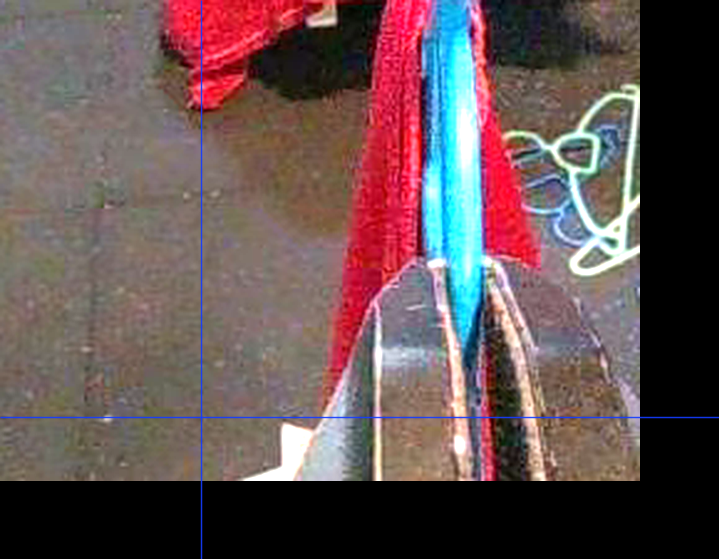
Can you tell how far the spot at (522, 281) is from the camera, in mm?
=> About 96 mm.
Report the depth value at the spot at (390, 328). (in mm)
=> About 86 mm.
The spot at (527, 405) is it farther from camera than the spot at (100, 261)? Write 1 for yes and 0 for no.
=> 0
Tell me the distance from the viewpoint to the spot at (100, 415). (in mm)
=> About 1101 mm.
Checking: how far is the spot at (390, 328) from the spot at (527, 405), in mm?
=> About 13 mm.
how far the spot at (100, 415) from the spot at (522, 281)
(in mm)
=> About 1050 mm.
